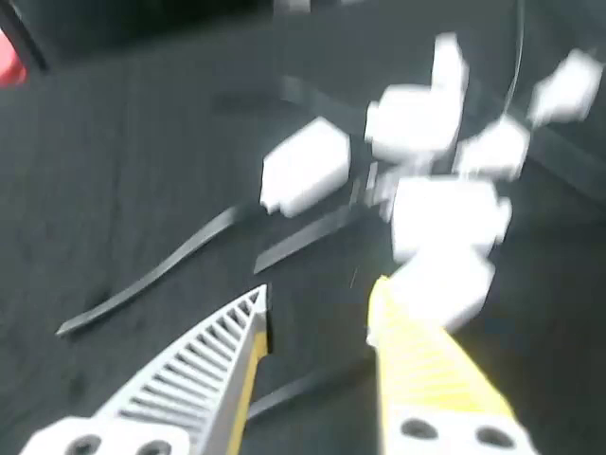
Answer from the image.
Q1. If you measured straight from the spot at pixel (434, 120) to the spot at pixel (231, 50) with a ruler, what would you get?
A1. roughly 20.2cm

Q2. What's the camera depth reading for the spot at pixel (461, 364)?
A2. roughly 9.5cm

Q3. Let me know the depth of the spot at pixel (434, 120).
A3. roughly 26.8cm

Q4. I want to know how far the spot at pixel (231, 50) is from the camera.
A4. roughly 38.1cm

